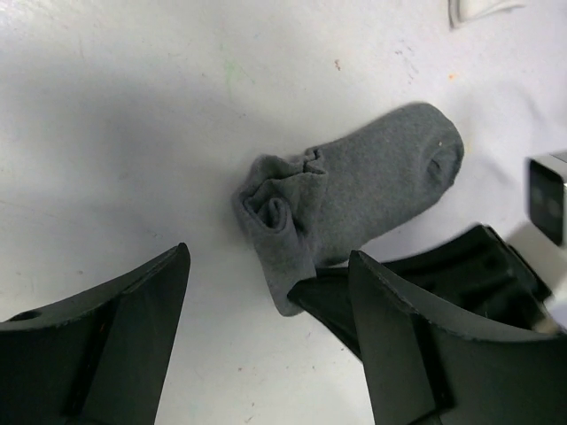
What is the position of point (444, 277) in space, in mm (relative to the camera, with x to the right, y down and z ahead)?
(87, 34, 186)

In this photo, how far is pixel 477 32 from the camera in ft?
0.79

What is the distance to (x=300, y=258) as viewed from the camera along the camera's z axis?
0.20m

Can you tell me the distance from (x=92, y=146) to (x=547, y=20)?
0.35 meters

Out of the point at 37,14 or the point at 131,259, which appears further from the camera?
the point at 131,259

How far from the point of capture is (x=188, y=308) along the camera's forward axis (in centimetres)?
19.3

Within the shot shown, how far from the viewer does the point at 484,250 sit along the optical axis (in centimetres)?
18.7

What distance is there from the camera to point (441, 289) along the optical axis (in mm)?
181

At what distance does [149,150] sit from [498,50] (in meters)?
0.27

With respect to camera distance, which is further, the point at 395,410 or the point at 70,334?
the point at 395,410

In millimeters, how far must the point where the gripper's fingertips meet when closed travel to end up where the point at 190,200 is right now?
51

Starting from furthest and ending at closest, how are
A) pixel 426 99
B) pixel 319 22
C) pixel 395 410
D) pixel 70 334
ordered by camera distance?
1. pixel 426 99
2. pixel 319 22
3. pixel 395 410
4. pixel 70 334

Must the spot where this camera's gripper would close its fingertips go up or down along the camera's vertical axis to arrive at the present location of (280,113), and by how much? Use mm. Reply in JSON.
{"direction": "up", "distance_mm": 70}

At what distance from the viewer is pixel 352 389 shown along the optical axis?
1.085ft

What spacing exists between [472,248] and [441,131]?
0.10 metres

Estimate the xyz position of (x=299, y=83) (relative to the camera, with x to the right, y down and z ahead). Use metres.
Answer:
(0.009, -0.068, 0.180)

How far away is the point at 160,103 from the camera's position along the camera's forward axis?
147 mm

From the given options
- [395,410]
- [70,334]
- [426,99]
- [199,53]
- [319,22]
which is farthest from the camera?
[426,99]

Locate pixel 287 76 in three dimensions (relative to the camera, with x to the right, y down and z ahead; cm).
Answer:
(0.3, -7.0, 17.5)

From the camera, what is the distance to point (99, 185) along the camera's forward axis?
145 millimetres

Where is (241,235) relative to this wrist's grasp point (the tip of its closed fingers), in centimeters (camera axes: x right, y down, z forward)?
(-1.7, -0.6, 4.6)

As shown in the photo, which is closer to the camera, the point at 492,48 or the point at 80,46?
the point at 80,46

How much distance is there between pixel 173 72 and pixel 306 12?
0.240 ft

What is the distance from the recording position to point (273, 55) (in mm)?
167

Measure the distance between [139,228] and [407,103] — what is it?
0.604ft

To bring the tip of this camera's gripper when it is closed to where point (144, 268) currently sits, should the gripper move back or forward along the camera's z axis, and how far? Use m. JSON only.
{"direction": "back", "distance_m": 0.036}

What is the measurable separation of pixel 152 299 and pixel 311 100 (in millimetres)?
131
